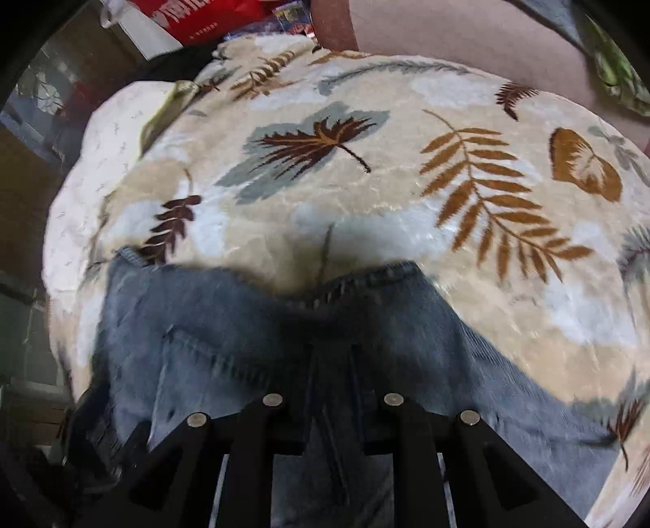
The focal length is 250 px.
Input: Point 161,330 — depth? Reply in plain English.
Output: In camera coordinates, point 161,330 has a depth of 11.6 cm.
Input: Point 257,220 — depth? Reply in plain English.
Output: In camera coordinates, point 257,220 has a depth of 17.9 cm.
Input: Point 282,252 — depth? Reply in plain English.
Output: In camera coordinates, point 282,252 has a depth of 16.5 cm.
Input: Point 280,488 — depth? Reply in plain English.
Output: In camera coordinates, point 280,488 has a depth of 10.1 cm.
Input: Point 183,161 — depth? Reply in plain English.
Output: In camera coordinates, point 183,161 has a depth of 21.5 cm.
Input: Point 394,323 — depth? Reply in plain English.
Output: In camera coordinates, point 394,323 has a depth of 11.9 cm.
